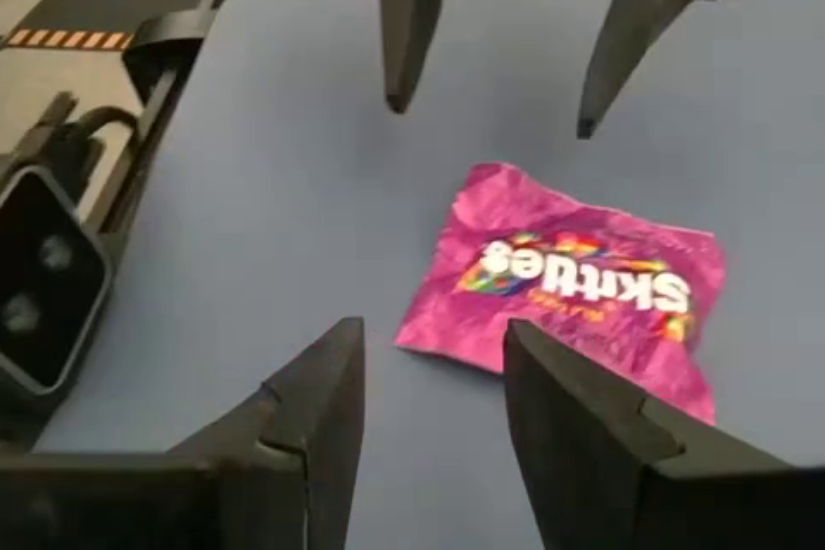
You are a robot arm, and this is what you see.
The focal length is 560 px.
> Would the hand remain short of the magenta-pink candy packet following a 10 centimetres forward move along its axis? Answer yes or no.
No
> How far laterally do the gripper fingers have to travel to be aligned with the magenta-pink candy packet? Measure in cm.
3.6 to the right
